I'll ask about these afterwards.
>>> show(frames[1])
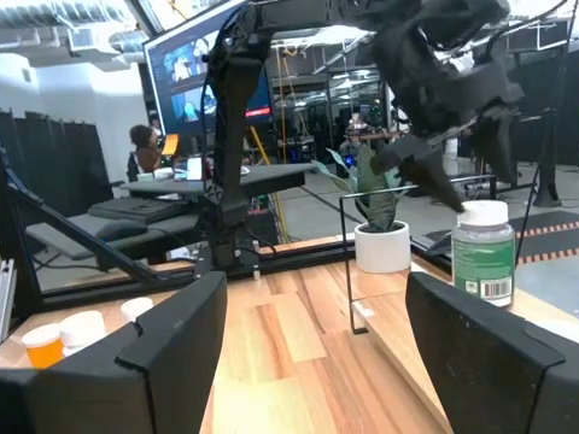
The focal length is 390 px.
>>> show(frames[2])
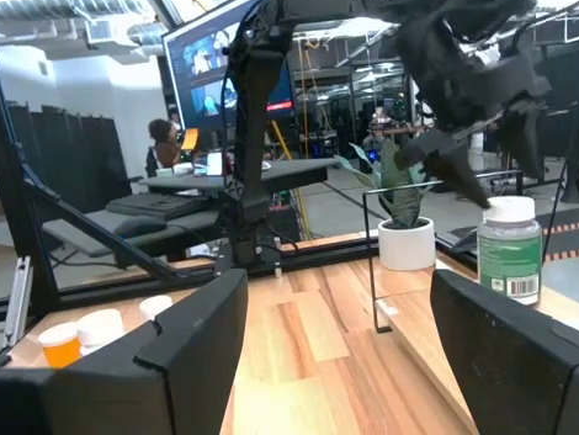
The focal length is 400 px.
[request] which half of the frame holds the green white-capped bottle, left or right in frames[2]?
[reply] Right
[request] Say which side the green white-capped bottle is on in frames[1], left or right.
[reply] Right
